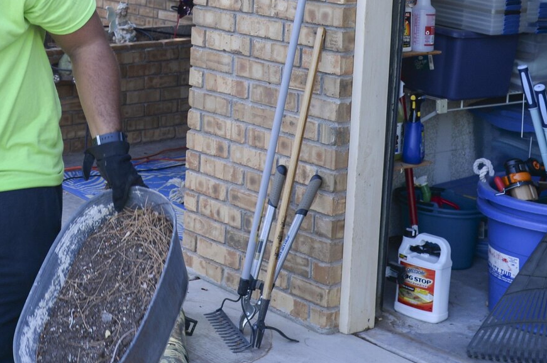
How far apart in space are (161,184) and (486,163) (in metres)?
2.28

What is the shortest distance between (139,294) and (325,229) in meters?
1.89

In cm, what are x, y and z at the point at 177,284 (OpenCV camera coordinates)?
(-22, 24, 255)

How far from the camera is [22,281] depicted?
2.68 m

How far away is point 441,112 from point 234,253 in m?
1.19

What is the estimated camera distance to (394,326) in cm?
468

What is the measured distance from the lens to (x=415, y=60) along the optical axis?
4.99m

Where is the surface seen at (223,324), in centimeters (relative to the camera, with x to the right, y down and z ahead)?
(-20, 58, 446)

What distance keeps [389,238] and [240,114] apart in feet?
3.15

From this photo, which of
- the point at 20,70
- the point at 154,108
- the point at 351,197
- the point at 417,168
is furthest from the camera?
the point at 154,108

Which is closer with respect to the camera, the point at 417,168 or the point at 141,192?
the point at 141,192

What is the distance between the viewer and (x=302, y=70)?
4.38 meters

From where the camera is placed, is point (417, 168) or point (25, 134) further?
point (417, 168)

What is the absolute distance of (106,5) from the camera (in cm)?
976

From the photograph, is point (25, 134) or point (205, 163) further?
point (205, 163)

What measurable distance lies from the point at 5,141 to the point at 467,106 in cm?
313

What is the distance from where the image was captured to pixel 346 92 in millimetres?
4296

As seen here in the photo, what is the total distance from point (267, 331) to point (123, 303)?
6.32ft

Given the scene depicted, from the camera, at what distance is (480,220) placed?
537 cm

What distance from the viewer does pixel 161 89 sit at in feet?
24.6

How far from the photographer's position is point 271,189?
14.9 ft

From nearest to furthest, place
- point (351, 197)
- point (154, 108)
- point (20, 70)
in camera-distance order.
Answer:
point (20, 70), point (351, 197), point (154, 108)

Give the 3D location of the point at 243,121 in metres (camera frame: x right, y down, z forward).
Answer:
(-0.13, -0.26, 4.68)
